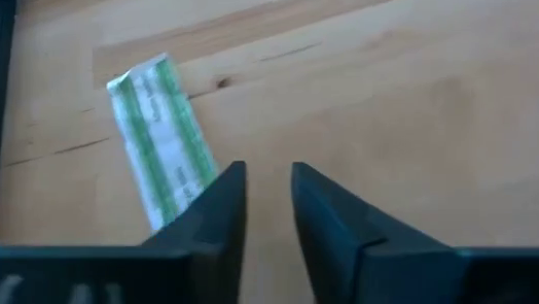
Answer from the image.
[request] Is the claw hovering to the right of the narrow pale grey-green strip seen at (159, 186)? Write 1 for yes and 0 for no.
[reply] 1
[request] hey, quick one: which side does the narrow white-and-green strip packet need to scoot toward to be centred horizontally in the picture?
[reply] right
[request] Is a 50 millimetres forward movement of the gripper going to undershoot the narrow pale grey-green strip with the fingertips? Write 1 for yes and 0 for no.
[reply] 0
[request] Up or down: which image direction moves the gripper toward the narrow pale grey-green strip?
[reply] down
